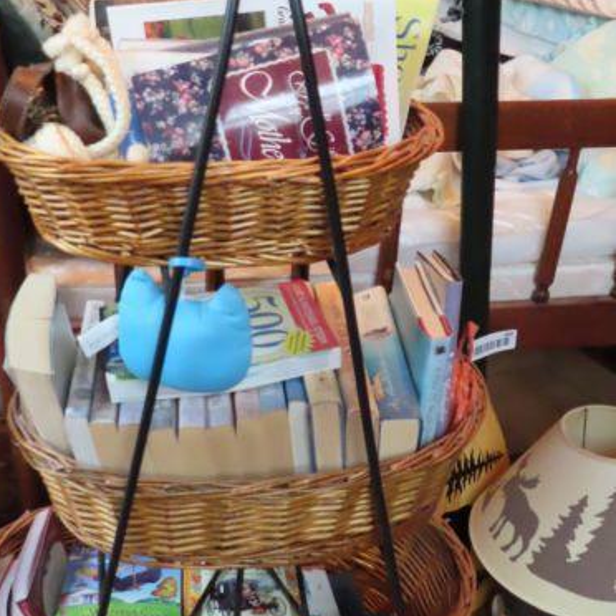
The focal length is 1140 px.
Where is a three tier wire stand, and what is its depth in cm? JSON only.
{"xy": [255, 504], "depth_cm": 105.0}
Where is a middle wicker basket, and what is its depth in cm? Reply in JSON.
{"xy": [247, 504], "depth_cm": 105.0}
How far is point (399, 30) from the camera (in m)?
1.023
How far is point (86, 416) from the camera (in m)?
1.032
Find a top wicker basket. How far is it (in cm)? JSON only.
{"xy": [227, 201], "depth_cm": 90.0}
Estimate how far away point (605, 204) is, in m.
1.564
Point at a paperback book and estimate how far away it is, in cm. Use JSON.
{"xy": [264, 96], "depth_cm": 93.1}
